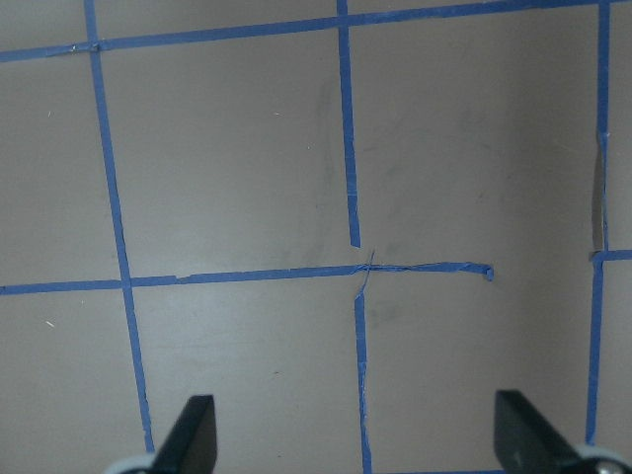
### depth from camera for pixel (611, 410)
477 millimetres

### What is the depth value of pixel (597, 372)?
470 millimetres

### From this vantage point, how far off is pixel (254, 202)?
460 millimetres

